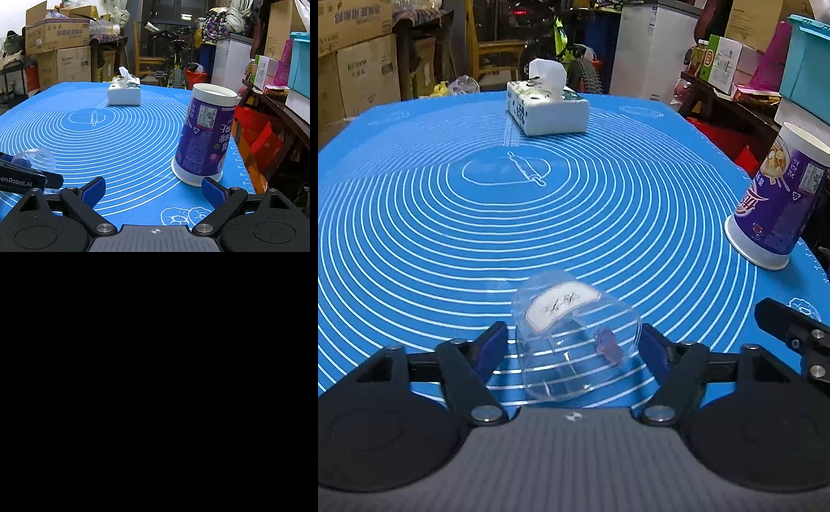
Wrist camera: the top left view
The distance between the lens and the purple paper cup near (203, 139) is 19.0cm.
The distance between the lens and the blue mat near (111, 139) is 30.3cm.
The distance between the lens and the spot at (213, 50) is 186.6cm.
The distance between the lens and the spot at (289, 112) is 54.4cm.
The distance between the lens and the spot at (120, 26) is 170.1cm.
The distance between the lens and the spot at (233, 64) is 126.8cm.
